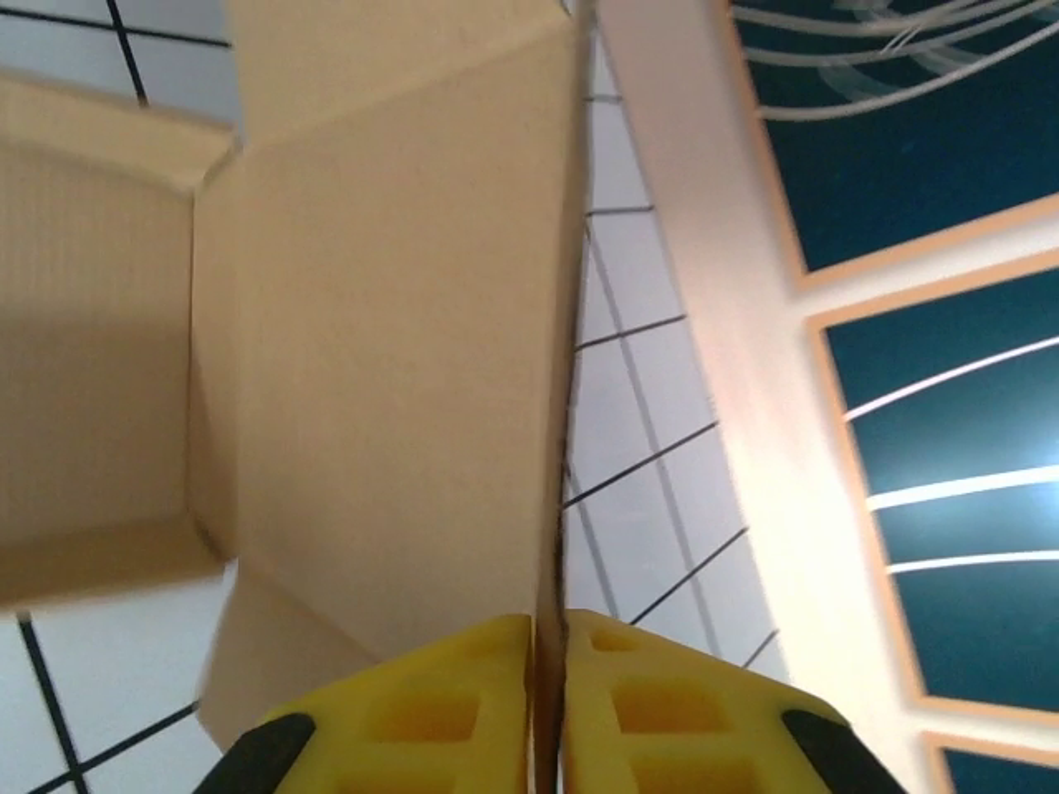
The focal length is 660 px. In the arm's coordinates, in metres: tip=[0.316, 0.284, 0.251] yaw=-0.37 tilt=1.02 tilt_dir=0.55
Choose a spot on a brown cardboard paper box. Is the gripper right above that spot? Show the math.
Brown cardboard paper box: pixel (285, 351)
Where the gripper would land: (123, 619)
Gap right in the image ≈ 0.011 m
Gap up in the image ≈ 0.085 m
Image right, in the arm's axes = (cos(yaw), sin(yaw)) = (cos(-0.37), sin(-0.37)) = (0.932, -0.362)
Image up, in the arm's axes = (-sin(yaw), cos(yaw)) = (0.362, 0.932)
Move = gap right · image right + gap up · image up = 0.011 · (0.932, -0.362) + 0.085 · (0.362, 0.932) = (0.041, 0.075) m
New position = tip + move = (0.316, 0.284) + (0.041, 0.075) = (0.357, 0.359) m
Length of the move = √(0.041² + 0.075²) = 0.085 m
Lined up (within 0.02 m)? 0.085 ≥ 0.02, so no
